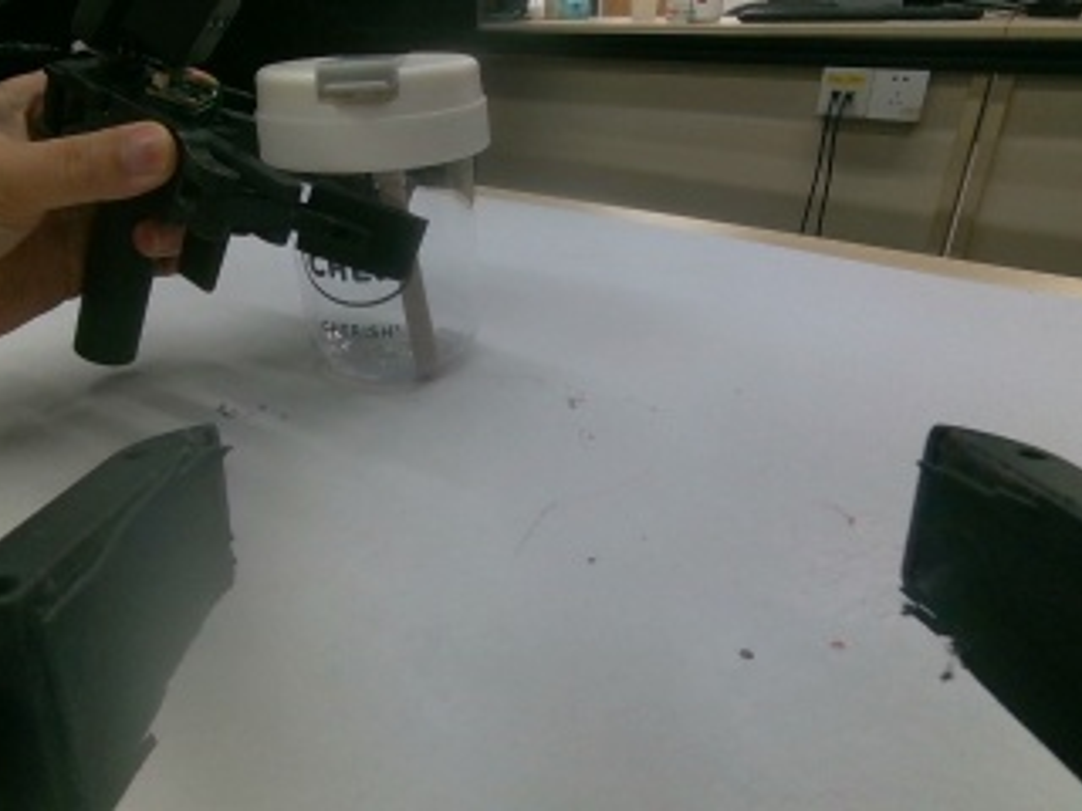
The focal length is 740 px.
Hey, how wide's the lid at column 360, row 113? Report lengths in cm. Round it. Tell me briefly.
Around 3 centimetres across.
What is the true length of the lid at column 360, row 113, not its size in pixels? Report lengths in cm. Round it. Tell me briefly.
I'd guess 8 centimetres.
